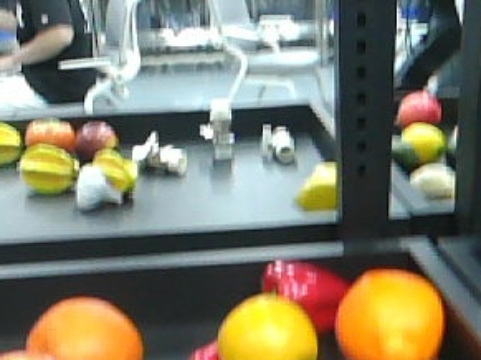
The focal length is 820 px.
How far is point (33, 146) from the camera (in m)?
1.551
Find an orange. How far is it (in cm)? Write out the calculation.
Position in the image: (390, 312)
Endpoints: (336, 325), (443, 325)
Apparent size = 443 - 336 = 107 px
Physical size ~ 9.3 cm
Depth = focal length * physical size / apparent size = 820 * 9.3 / 107 = 71.3 cm
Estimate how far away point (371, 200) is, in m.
0.863
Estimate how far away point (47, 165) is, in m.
1.345
